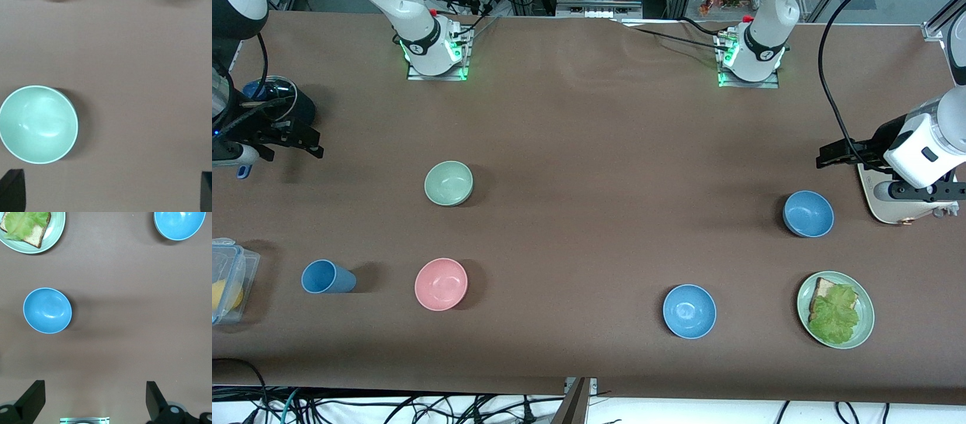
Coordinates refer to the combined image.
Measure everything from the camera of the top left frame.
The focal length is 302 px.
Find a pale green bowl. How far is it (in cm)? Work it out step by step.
Location: (38, 124)
Edges: (37, 85), (37, 163)
Size in the image = 163 - 85 = 78 px
True size ≈ 13.4 cm
Distance = focal length × true size / size in the image = 302 × 13.4 / 78 = 51.9 cm
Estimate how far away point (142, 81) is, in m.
0.540
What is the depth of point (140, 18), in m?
0.526
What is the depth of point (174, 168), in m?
0.559
